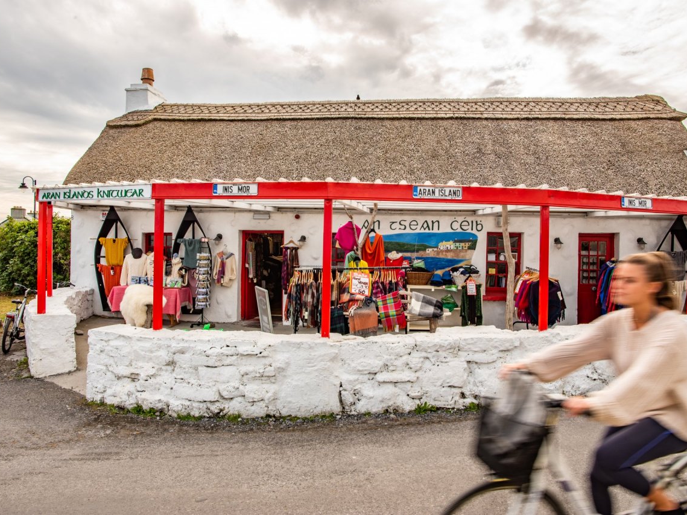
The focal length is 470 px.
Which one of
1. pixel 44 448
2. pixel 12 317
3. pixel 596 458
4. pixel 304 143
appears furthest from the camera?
pixel 304 143

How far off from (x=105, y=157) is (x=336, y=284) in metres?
7.53

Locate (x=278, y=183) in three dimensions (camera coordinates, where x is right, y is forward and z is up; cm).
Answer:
(-76, 553, 88)

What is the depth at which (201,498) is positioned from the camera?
355cm

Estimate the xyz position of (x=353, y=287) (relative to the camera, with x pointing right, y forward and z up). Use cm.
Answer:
(15, 705, -45)

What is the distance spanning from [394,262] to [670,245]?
6176 millimetres

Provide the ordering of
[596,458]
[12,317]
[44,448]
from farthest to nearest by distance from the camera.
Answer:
[12,317]
[44,448]
[596,458]

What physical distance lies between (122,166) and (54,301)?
398 cm

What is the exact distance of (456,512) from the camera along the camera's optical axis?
2.26 m

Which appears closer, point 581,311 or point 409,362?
point 409,362

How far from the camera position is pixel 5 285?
50.8ft

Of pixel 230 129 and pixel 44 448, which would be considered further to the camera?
pixel 230 129

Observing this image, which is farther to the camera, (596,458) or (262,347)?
(262,347)

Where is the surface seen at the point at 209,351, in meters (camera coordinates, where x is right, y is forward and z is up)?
(-1.50, 5.24, -1.05)

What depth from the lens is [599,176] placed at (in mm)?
9776

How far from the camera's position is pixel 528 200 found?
5946mm

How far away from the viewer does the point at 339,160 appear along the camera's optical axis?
10416mm

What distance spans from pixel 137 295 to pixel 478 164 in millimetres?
7324

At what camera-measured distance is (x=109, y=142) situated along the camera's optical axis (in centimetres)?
1212

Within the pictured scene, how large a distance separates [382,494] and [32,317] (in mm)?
6044

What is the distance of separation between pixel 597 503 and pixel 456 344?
3144 mm

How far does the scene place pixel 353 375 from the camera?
17.3 ft

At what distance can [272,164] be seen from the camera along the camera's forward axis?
412 inches
